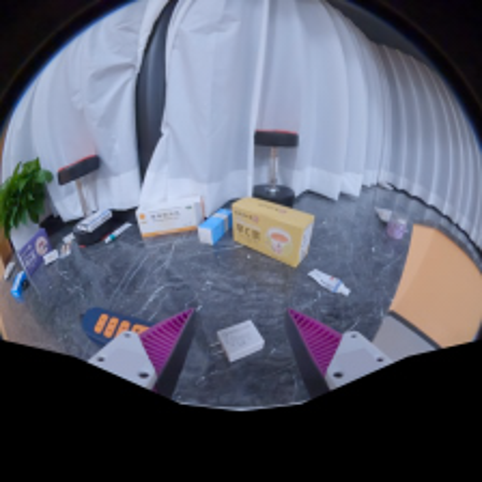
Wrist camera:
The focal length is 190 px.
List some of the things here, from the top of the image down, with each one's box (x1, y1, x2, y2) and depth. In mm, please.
- black stand: [252, 185, 295, 207], 631 mm
- white orange medicine box: [136, 196, 204, 237], 496 mm
- yellow cardboard box: [232, 198, 314, 267], 367 mm
- blue white box: [198, 209, 232, 245], 476 mm
- white toothpaste tube: [77, 209, 112, 232], 439 mm
- purple plastic cup: [387, 213, 407, 239], 460 mm
- black stand: [73, 217, 120, 245], 427 mm
- white toothpaste tube: [308, 269, 351, 297], 338 mm
- white power adapter: [217, 321, 265, 362], 223 mm

